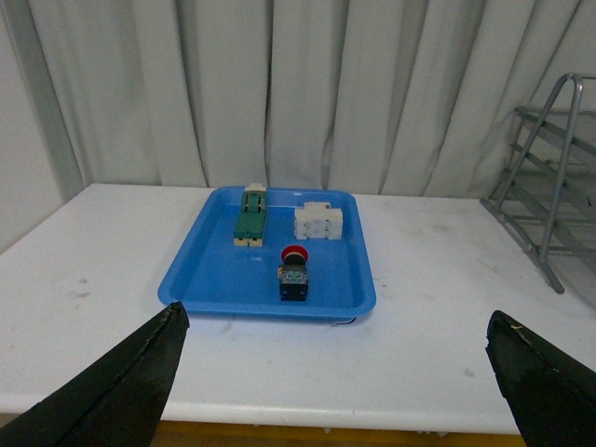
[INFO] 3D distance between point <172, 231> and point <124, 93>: 26.4 cm
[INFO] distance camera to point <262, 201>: 62.6 cm
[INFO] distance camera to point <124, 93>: 65.2 cm
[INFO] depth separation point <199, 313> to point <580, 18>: 12.9 cm
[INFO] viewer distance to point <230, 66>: 61.5 cm
